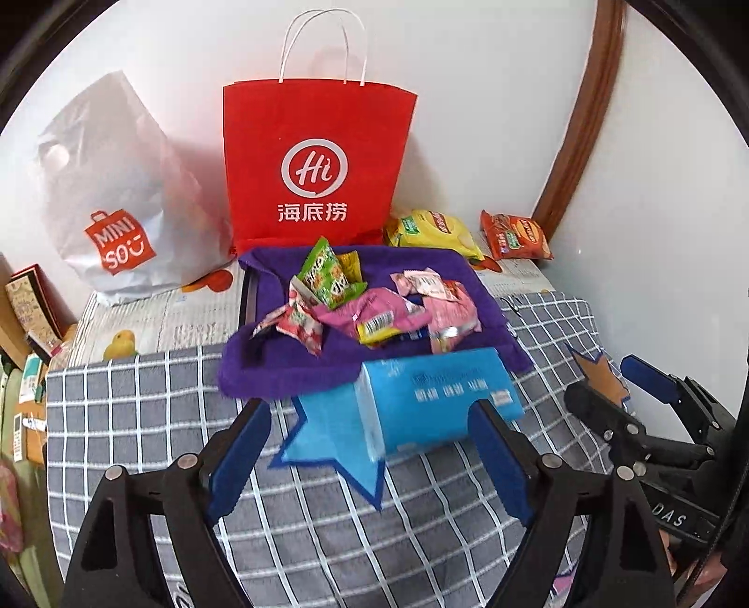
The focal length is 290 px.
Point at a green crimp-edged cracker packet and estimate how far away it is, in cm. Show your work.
Pixel: (321, 273)
Edge pixels: (312, 291), (341, 265)
Apparent size = √((341 - 312)² + (291 - 265)²) = 39 px
Real size ≈ 4.5 cm
Depth = focal length · real size / apparent size = 290 · 4.5 / 39 = 33.5 cm
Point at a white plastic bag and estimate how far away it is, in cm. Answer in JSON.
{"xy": [134, 222], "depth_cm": 24.3}
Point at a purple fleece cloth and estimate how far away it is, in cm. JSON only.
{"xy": [276, 358], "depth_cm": 31.2}
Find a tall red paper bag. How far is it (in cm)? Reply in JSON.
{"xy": [313, 150], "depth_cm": 30.1}
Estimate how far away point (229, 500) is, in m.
0.066
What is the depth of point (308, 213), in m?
0.370
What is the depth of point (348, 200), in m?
0.368
